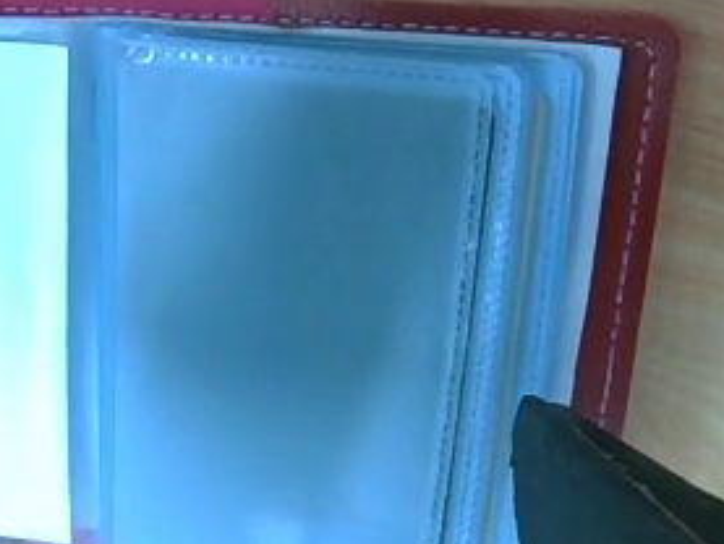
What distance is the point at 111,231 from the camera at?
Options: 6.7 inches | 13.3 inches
6.7 inches
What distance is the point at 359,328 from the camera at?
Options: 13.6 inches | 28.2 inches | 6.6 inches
6.6 inches
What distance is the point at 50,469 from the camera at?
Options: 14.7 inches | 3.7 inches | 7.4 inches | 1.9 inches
7.4 inches
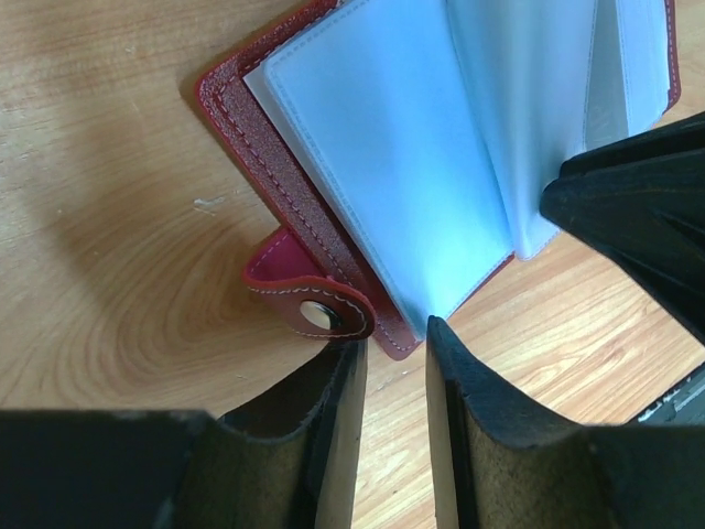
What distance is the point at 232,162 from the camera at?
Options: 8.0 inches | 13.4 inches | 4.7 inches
4.7 inches
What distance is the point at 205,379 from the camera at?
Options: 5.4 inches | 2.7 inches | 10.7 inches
5.4 inches
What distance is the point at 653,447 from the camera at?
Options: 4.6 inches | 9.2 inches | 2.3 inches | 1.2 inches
1.2 inches
